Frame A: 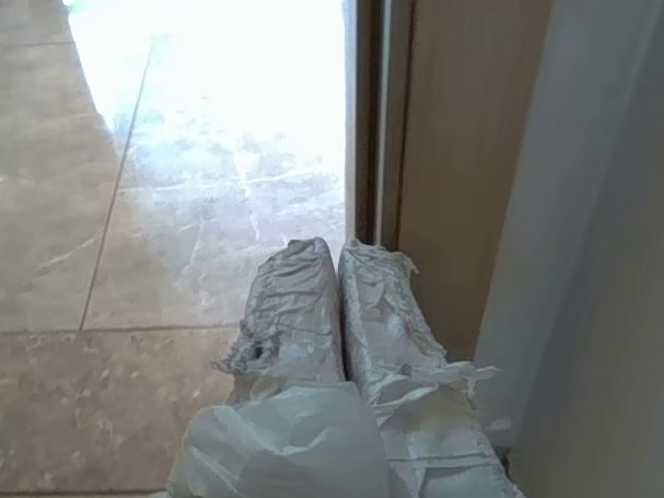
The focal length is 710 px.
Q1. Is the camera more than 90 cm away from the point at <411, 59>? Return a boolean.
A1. False

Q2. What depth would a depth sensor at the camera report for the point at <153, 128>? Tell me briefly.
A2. Estimated at 132.3 cm.

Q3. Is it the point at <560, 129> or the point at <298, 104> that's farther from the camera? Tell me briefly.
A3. The point at <298, 104>, by depth.

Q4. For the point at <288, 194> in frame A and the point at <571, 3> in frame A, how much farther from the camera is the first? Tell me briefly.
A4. Depth difference is 76.8 cm.

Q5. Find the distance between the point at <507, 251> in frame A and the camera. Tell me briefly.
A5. 55.0 cm.

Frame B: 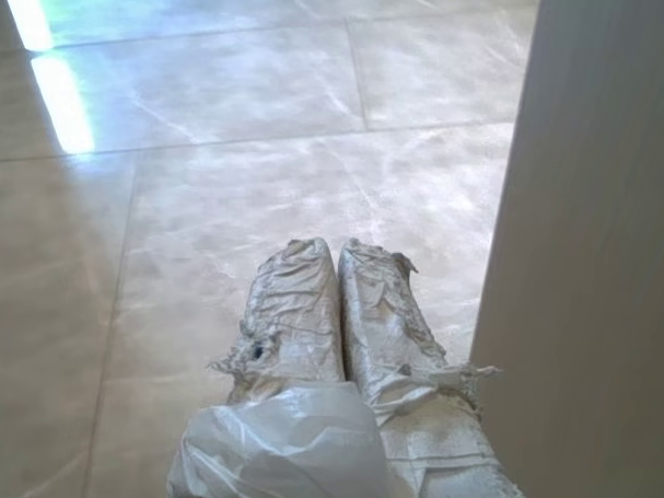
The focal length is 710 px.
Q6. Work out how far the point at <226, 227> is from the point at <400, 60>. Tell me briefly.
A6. Around 57.6 cm, point to point.

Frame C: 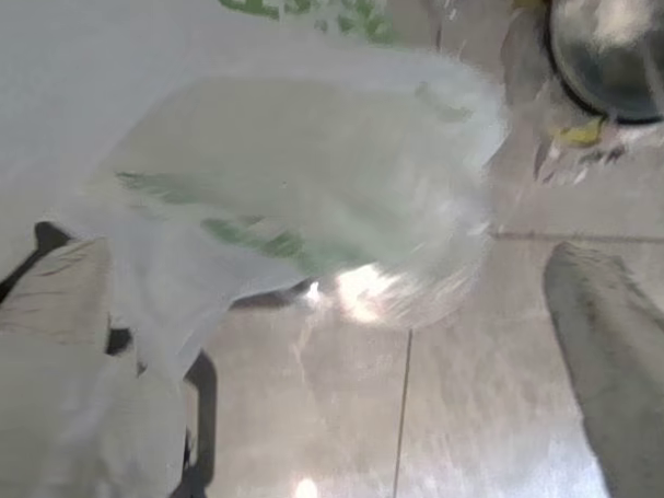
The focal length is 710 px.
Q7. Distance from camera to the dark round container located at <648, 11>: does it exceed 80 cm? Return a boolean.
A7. False

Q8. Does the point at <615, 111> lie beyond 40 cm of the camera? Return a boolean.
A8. True

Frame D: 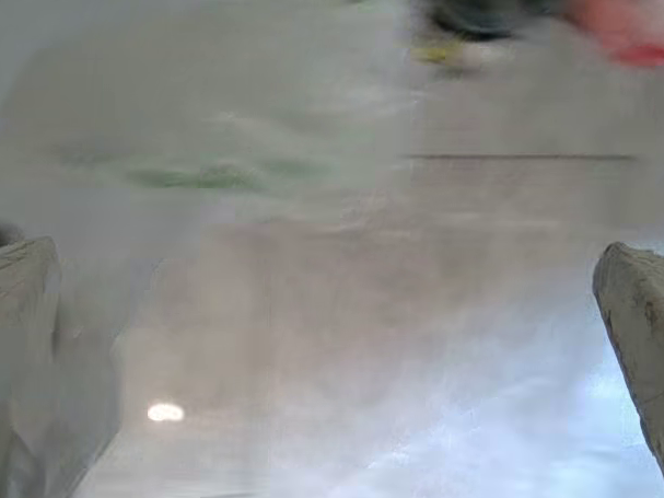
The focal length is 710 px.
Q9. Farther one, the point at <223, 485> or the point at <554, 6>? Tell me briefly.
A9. Farther: the point at <223, 485>

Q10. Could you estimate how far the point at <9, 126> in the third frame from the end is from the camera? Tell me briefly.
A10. About 136.6 cm.

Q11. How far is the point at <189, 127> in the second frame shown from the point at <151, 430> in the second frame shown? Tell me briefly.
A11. approx 66.1 cm

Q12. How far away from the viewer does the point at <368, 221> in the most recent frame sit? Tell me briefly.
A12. About 72.8 cm from the camera.

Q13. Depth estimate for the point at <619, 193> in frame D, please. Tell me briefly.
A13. It's roughly 80.8 cm from the lens.

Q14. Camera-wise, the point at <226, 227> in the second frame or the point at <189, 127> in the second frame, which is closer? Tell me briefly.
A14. Should be the point at <226, 227> in the second frame.

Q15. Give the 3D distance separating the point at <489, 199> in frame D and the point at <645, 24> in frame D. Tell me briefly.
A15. Just about 20.9 cm.

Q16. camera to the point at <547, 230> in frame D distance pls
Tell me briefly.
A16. Depth: 79.6 cm.

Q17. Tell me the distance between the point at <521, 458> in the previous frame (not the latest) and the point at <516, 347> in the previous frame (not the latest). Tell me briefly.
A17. Roughly 13.5 cm in a straight line.

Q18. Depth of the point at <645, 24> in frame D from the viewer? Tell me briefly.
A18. It's about 66.9 cm away.

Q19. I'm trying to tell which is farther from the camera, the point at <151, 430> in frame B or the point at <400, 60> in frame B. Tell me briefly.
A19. The point at <400, 60> in frame B, by depth.

